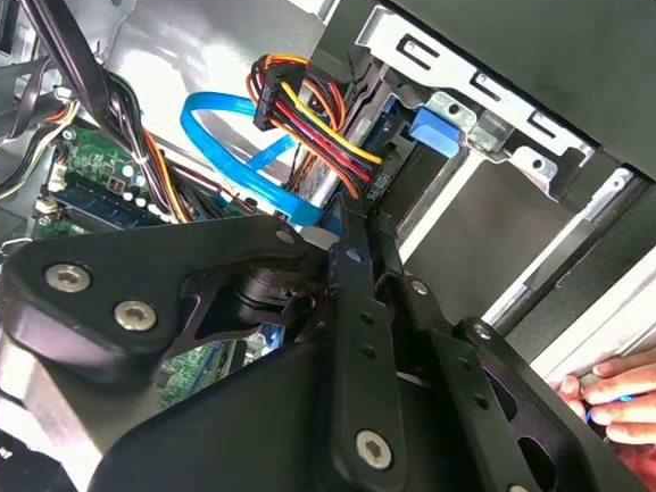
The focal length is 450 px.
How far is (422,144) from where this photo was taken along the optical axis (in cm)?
15.8

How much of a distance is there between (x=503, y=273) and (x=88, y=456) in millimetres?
166

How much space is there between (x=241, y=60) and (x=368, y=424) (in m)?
0.27

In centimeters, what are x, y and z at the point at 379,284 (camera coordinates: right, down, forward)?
(1.5, 1.2, 13.6)

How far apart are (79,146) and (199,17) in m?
0.12

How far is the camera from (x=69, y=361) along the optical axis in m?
0.07

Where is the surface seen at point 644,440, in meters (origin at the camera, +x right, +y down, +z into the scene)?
(0.258, 0.159, 0.361)

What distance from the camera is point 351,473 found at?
0.198 feet

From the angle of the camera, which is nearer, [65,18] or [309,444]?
[309,444]

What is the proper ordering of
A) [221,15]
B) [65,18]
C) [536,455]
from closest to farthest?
[536,455]
[65,18]
[221,15]

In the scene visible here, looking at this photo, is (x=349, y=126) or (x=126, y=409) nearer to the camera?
(x=126, y=409)

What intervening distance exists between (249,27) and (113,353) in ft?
0.86

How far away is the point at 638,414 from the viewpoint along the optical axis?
35.8cm

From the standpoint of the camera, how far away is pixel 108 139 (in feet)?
0.99

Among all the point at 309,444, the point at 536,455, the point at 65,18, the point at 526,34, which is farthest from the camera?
the point at 65,18

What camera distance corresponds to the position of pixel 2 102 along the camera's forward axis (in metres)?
0.22

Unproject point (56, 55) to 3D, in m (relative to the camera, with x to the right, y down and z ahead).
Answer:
(-0.104, -0.073, 0.171)

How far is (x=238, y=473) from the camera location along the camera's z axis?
6.0 cm

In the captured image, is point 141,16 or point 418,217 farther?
point 141,16

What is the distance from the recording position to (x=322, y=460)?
0.06 meters

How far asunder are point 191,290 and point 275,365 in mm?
24

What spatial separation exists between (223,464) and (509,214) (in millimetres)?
196

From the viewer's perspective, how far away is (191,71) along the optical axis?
293 mm
